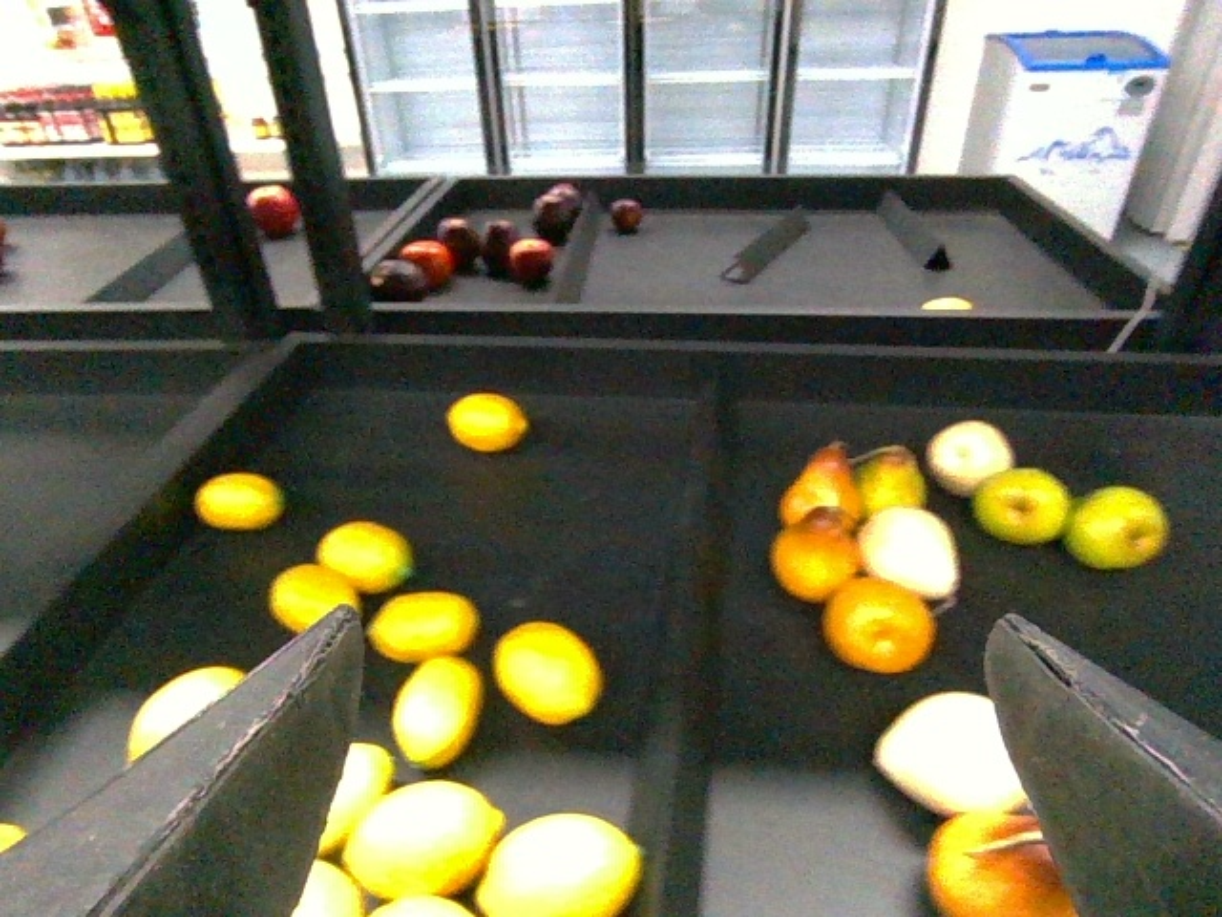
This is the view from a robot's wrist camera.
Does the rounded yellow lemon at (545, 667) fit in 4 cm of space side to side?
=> no
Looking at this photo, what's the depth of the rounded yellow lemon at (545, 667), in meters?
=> 0.553
